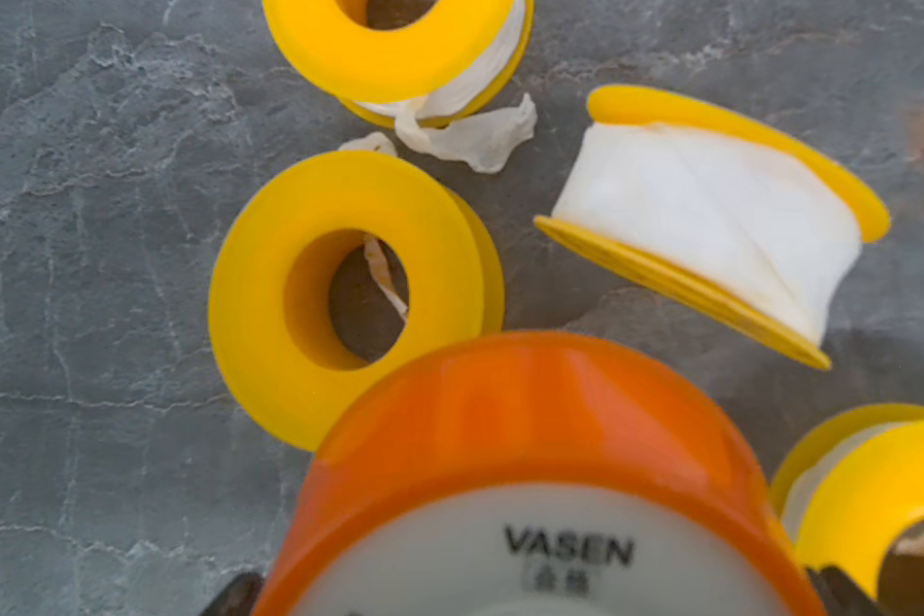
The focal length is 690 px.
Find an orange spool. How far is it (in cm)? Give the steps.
Position in the image: (536, 486)
Edges: (269, 575), (805, 575)
Apparent size = 805 - 269 = 536 px
Actual size ≈ 5.8 cm
Distance from the camera = focal length * actual size / apparent size = 690 * 5.8 / 536 = 7.5 cm
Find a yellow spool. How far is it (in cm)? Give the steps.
Position in the image: (296, 378)
Edges: (216, 361), (464, 204)
Apparent size = sqrt((464 - 216)^2 + (361 - 204)^2) = 294 px
Actual size ≈ 5.9 cm
Distance from the camera = focal length * actual size / apparent size = 690 * 5.9 / 294 = 13.8 cm
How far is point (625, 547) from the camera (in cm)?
7.3
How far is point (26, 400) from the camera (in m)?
0.174
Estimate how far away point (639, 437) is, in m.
0.077
